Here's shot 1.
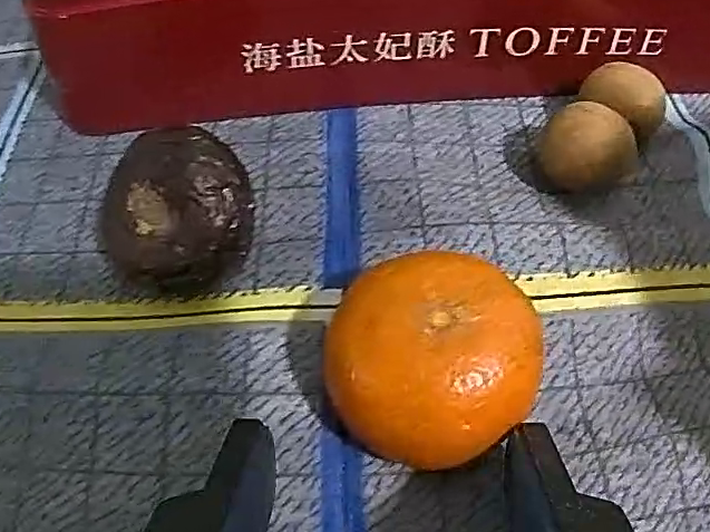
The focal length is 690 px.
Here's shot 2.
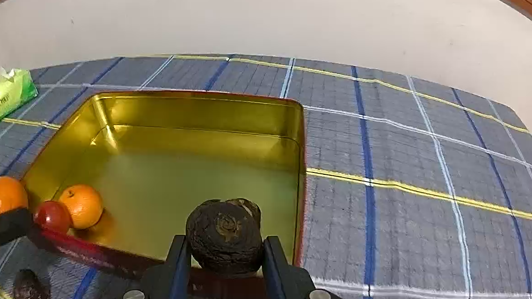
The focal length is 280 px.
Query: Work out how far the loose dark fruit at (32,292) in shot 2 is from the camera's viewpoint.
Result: Looks like 159 mm.
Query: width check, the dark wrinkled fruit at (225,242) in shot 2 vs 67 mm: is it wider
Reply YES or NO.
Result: NO
